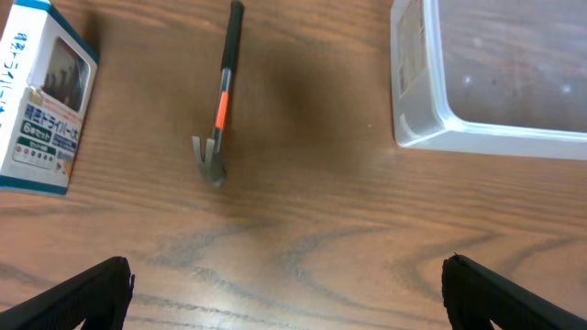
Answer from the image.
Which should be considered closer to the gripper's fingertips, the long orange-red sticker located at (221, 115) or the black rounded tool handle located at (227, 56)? The long orange-red sticker.
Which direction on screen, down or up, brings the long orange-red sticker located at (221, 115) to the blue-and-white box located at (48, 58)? Up.
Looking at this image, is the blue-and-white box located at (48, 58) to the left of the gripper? Yes.
